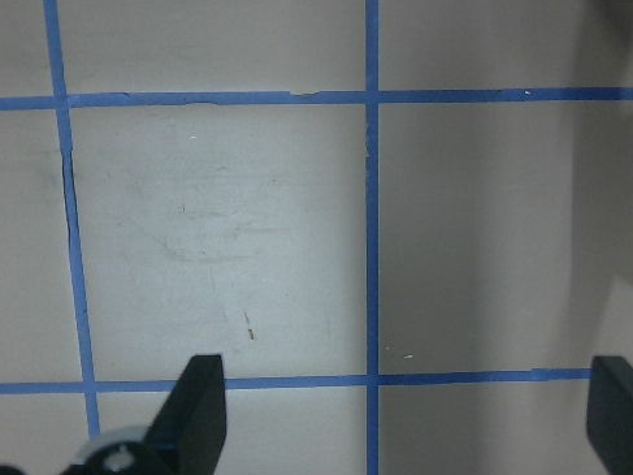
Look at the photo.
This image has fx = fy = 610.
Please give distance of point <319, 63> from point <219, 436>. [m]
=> 0.368
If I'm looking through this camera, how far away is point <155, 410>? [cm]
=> 53.0
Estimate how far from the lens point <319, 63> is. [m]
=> 0.463
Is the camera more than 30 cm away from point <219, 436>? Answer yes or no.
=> No.
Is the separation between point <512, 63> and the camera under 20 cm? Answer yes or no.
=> No.
